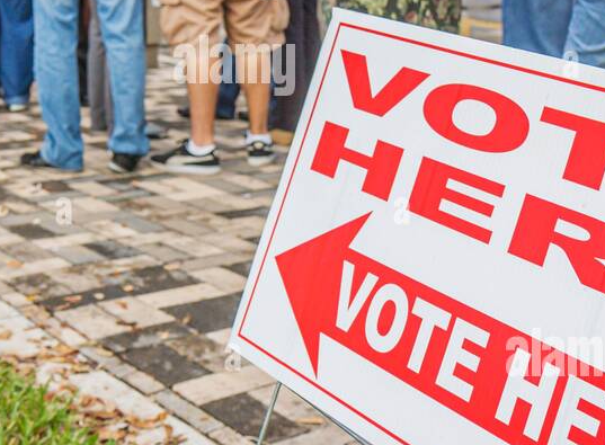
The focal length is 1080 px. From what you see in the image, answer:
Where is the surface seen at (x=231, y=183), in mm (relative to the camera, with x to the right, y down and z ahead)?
(-338, -188, 5139)

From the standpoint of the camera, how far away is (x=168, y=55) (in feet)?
30.3

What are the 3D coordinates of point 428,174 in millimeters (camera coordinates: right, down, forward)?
(232, -91, 2018)

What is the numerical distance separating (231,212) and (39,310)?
1318 millimetres

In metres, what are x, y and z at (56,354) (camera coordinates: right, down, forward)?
(-0.71, 0.38, 3.13)

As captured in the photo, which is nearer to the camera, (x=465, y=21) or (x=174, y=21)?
(x=174, y=21)

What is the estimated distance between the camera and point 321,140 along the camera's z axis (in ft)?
7.35

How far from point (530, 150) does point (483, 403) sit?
430 mm

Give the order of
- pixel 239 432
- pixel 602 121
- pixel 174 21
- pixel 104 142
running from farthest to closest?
pixel 104 142 → pixel 174 21 → pixel 239 432 → pixel 602 121

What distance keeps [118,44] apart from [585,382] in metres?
3.89

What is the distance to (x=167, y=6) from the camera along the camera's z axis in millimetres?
5051

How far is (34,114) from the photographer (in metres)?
6.77

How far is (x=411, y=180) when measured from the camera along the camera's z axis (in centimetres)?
204

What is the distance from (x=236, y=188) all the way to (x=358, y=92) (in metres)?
2.87

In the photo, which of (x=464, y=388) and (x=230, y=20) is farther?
(x=230, y=20)

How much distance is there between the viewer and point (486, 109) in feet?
6.40

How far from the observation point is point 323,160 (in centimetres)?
222

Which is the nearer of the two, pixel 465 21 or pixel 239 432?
pixel 239 432

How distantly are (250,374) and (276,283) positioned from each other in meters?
0.91

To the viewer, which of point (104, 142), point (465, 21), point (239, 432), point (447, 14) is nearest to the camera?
point (239, 432)

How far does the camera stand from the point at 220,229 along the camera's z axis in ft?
14.3

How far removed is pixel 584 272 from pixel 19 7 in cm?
542

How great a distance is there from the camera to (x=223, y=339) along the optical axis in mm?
3269
